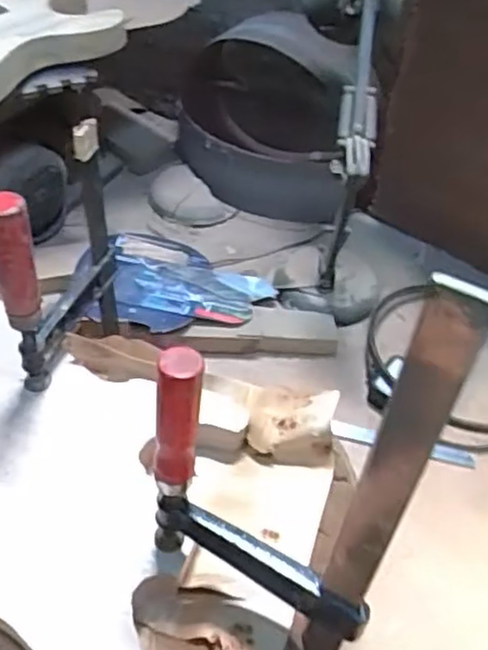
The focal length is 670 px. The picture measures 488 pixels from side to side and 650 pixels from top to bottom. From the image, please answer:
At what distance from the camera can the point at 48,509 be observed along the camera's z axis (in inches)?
21.48

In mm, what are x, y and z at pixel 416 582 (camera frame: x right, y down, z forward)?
(165, 246, 665)

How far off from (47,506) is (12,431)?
80mm

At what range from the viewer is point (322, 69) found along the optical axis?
3.117 ft

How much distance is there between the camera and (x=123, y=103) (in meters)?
1.249

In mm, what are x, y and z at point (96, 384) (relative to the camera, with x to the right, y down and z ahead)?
(-138, 55, 628)

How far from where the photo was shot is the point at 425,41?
2.704ft

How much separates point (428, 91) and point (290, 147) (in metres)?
0.343

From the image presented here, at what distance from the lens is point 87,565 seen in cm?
51.5

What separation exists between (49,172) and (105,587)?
600 millimetres

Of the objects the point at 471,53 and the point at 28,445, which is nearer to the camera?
the point at 28,445

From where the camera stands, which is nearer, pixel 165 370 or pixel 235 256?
pixel 165 370

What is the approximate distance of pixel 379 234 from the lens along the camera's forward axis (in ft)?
3.285

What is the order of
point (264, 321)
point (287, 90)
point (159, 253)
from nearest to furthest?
point (264, 321) < point (159, 253) < point (287, 90)

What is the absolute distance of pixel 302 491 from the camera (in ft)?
1.877

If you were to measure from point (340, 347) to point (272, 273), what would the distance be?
154 mm

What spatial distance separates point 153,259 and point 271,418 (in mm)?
397

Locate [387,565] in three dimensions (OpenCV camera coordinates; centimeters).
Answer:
(14.0, 23.4, 67.5)

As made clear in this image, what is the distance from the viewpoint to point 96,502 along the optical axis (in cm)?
55.3

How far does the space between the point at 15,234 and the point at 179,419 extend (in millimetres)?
188

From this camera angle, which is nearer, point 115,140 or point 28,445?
point 28,445

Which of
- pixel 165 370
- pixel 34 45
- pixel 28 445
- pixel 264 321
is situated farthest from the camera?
pixel 264 321

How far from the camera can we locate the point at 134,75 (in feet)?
4.050
